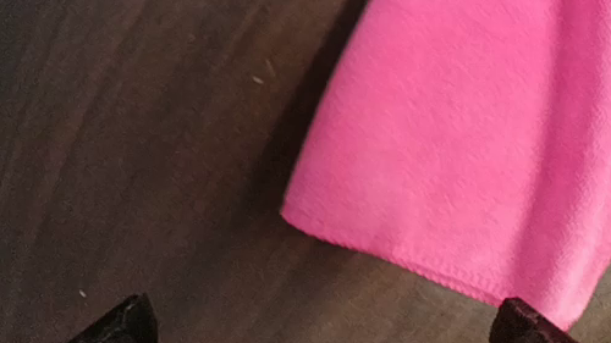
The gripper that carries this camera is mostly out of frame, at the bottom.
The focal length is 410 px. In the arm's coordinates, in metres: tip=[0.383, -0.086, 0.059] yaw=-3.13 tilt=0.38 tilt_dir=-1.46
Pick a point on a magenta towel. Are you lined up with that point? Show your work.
Magenta towel: pixel (497, 111)
Spot straight below the gripper: (329, 254)
Error right in the picture ≈ 0.058 m
Error up in the picture ≈ 0.052 m
Picture right, in the arm's axes = (cos(yaw), sin(yaw)) = (cos(-3.13), sin(-3.13)) = (-1.000, -0.012)
Picture up, in the arm's axes = (-sin(yaw), cos(yaw)) = (0.012, -1.000)
Move = error right * picture right + error up * picture up = 0.058 * (-1.000, -0.012) + 0.052 * (0.012, -1.000) = (-0.057, -0.053) m
Target = tip + move = (0.383, -0.086) + (-0.057, -0.053) = (0.326, -0.139) m
Length of the move = sqrt((-0.057)^2 + (-0.053)^2) = 0.078 m
Lined up (within 0.02 m)? 0.078 >= 0.02, so no
